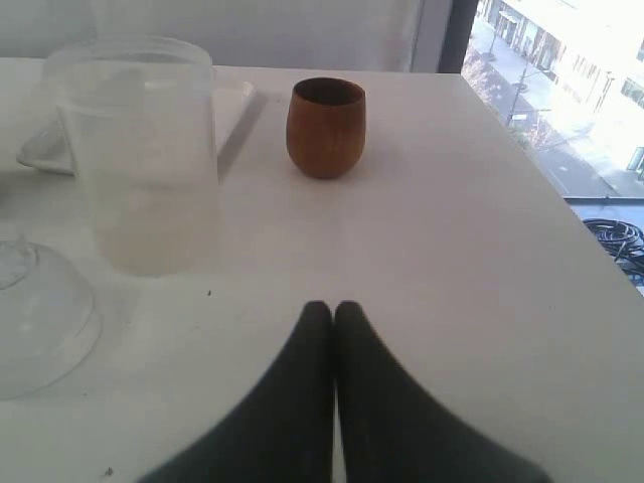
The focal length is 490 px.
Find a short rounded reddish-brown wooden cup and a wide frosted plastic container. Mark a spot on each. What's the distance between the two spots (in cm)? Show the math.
Short rounded reddish-brown wooden cup: at (324, 127), depth ≈ 42.1 cm
Wide frosted plastic container: at (142, 151), depth ≈ 27.9 cm
Offset in the image plane ≈ 11.1 cm
Depth offset = 42.1 - 27.9 = 14.2 cm
Straight-line distance = √(offset in the image plane² + depth offset²) = √(11.1² + 14.2²) = 18.0 cm
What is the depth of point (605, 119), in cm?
188.1
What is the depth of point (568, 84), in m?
1.859
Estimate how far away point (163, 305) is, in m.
0.324
